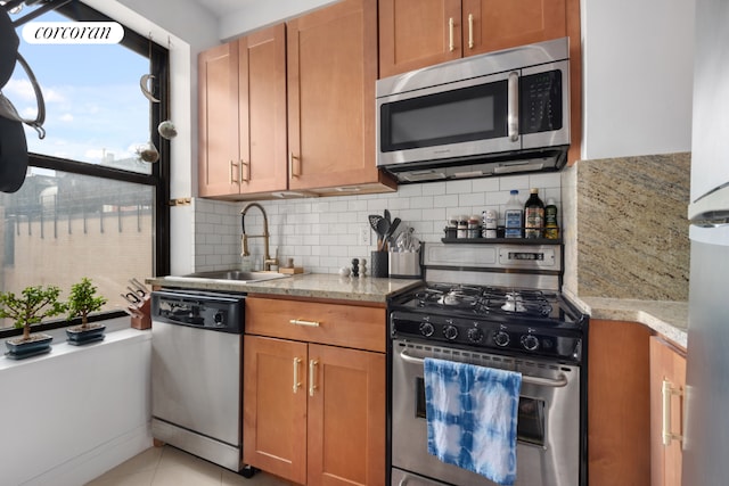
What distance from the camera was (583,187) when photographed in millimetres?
1280

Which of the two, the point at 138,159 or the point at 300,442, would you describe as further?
the point at 138,159

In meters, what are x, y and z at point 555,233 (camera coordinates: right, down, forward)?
(0.95, -0.05, 1.58)

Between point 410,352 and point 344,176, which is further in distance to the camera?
point 344,176

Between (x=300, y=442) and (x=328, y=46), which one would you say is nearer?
(x=300, y=442)

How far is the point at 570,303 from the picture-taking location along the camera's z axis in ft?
4.33

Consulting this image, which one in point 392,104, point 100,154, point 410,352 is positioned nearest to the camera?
point 410,352

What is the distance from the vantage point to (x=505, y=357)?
1106 millimetres

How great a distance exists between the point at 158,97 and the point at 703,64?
2.77 m

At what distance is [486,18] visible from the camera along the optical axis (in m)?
1.44

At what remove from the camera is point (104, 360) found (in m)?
1.70

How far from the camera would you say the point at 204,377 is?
167 cm

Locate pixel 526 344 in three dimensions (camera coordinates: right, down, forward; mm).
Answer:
(542, 338, 1062)

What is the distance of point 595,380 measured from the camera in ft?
3.34

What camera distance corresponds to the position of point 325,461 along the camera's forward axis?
55.1 inches

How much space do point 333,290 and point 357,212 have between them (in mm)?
819

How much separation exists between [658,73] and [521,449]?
4.77 ft

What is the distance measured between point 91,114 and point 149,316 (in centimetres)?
127

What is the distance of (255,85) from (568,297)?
6.85 feet

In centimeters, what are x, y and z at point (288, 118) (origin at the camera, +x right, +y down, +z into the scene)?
(-45, -74, 190)

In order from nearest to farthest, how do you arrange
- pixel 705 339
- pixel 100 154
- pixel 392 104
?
pixel 705 339 → pixel 392 104 → pixel 100 154

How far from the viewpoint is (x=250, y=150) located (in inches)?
80.1

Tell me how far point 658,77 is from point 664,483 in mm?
1337
